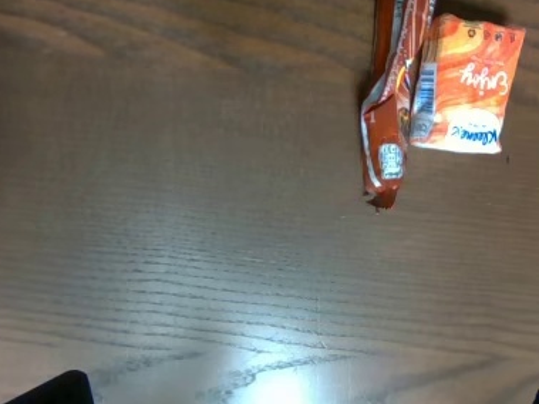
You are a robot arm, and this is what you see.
The in-plane displacement between the gripper axis and the packet at (471,54) amounts to 8.9cm right and 4.9cm up.
The in-plane displacement between the gripper axis and the long orange-brown snack wrapper at (396,19) amounts to 4.6cm right and 6.7cm up.
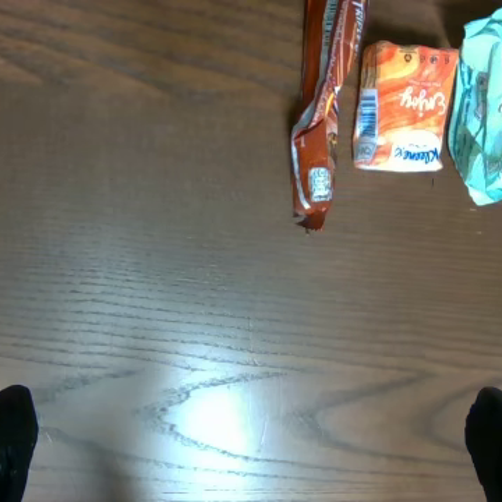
The in-plane displacement between the gripper axis and the orange packet at (406,71) amounts to 9.0cm right and 5.1cm up.
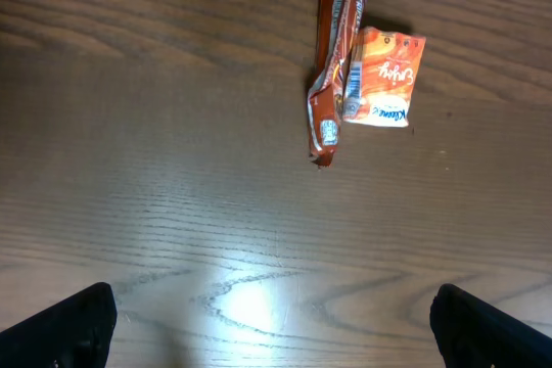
The in-plane displacement between the gripper axis and the packet at (386,55) amounts to 8.9cm right and 4.9cm up.
